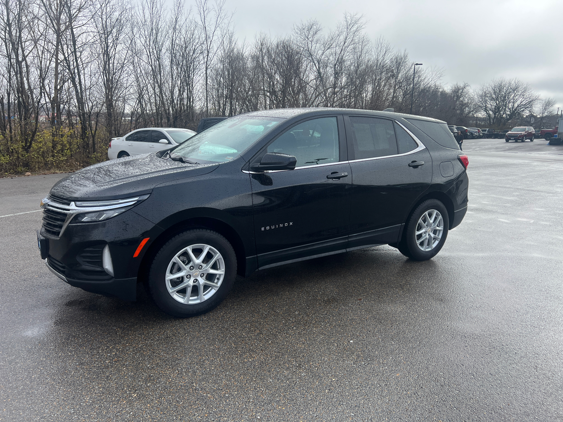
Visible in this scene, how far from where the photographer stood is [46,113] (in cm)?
1534

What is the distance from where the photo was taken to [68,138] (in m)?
16.0

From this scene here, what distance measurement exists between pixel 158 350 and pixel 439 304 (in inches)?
103

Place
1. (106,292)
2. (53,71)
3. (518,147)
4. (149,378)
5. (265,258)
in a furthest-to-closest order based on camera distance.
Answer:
(518,147) → (53,71) → (265,258) → (106,292) → (149,378)

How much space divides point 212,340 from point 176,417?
2.75 feet

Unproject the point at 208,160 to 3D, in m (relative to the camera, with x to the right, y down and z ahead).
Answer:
(-0.69, -0.48, 3.74)

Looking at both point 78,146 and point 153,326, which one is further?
point 78,146

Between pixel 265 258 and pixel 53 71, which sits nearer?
pixel 265 258

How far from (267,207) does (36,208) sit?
6326 mm

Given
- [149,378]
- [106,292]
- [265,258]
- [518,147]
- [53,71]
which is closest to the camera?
[149,378]

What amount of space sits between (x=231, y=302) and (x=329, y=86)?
994 inches

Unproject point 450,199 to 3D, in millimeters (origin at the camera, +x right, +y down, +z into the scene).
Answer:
(2155, -145, 5035)

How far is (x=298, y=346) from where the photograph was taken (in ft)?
9.89

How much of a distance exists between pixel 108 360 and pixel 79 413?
1.74ft

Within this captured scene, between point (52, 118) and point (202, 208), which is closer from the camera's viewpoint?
point (202, 208)

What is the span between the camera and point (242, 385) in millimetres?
2537

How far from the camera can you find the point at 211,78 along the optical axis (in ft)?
79.0

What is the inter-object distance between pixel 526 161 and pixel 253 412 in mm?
23325

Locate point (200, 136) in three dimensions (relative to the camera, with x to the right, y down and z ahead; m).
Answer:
(-0.92, -0.85, 4.52)

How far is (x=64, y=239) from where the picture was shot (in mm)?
3021

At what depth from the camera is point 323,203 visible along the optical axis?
3.89 m

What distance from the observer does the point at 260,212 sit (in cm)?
353

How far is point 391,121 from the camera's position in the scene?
465 centimetres
